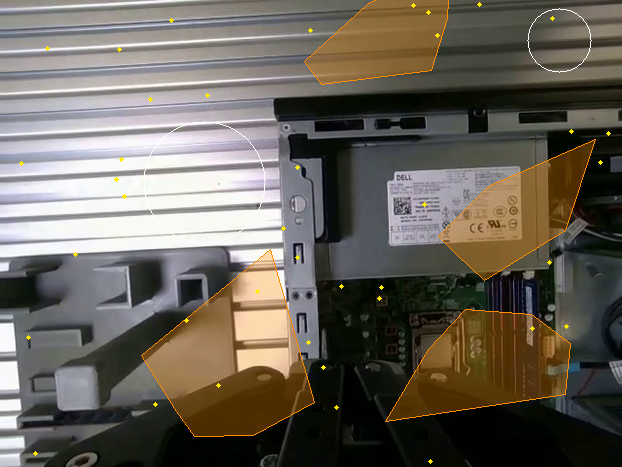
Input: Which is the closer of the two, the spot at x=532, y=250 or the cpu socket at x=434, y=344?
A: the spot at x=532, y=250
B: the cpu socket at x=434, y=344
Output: A: the spot at x=532, y=250
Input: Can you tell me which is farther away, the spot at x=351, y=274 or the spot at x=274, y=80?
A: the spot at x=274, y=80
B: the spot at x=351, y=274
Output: A: the spot at x=274, y=80
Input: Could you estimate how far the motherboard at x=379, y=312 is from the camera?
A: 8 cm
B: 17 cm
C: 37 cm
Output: C: 37 cm
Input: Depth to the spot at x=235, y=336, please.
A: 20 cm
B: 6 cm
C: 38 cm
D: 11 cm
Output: C: 38 cm
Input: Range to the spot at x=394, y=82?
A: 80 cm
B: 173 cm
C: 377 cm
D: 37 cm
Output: D: 37 cm
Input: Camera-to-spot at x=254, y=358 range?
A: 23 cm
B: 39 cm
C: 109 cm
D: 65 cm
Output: B: 39 cm
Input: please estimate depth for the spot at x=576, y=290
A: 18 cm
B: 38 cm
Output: B: 38 cm
